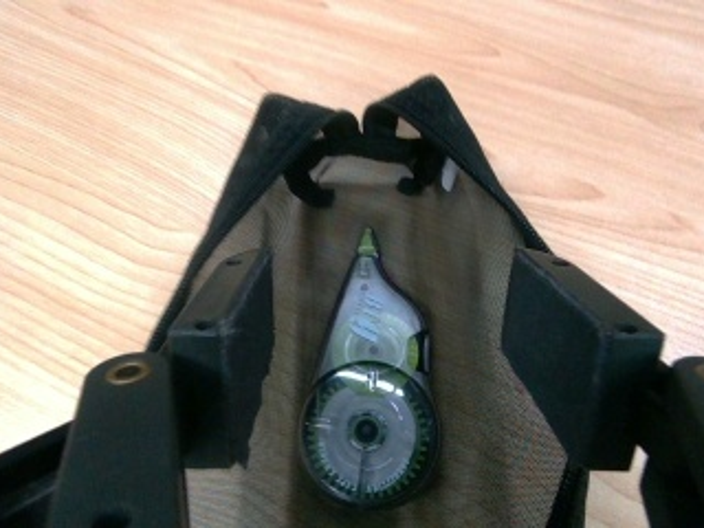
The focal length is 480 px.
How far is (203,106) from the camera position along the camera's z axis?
23.9 cm

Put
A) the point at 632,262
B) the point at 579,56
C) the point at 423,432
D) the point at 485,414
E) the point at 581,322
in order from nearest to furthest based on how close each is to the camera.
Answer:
the point at 581,322
the point at 423,432
the point at 485,414
the point at 632,262
the point at 579,56

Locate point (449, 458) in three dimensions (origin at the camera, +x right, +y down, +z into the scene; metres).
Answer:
(0.034, 0.069, 0.169)

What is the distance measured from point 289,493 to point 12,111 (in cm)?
23.7

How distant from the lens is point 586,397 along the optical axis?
7.3 cm

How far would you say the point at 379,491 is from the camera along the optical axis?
0.150 metres

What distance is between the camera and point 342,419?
0.511 ft

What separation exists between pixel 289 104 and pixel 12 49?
0.211 meters

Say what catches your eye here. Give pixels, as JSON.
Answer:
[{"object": "clear correction-tape roller", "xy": [372, 405]}]

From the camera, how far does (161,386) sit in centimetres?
6.4

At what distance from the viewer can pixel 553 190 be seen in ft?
0.693

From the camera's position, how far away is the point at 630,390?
7.1 centimetres

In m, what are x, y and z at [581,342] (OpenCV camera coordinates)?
(0.036, 0.012, 0.075)

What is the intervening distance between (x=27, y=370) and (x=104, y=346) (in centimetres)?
3.2

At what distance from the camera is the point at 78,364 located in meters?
0.188

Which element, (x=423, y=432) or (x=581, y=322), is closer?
(x=581, y=322)

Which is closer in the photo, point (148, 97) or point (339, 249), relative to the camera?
point (339, 249)

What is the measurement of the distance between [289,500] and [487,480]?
0.069m
